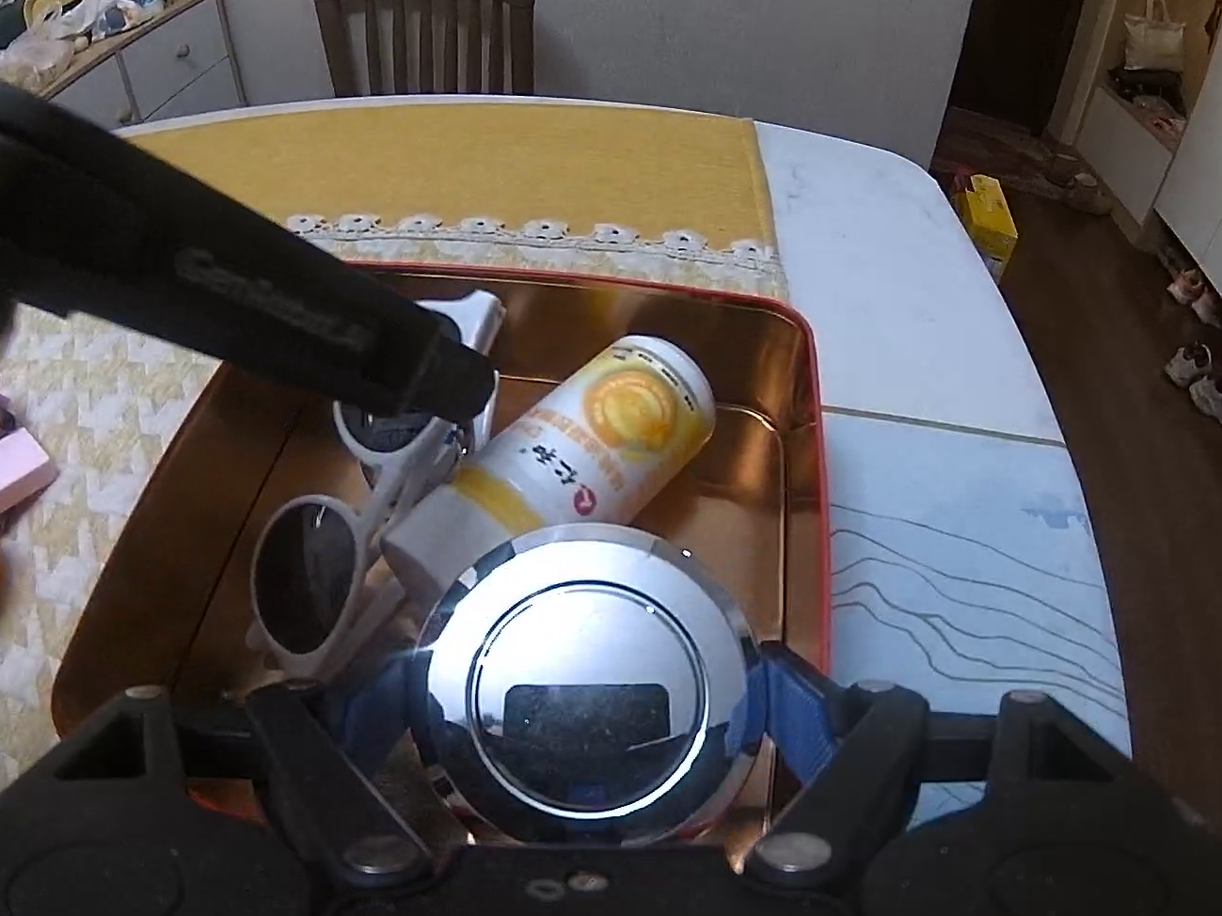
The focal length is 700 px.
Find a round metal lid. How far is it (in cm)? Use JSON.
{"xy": [592, 663], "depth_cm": 11.9}
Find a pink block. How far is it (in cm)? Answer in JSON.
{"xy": [11, 468], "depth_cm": 22.9}
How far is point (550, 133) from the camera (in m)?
0.407
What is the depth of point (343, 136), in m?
0.417
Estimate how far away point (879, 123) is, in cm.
101.1
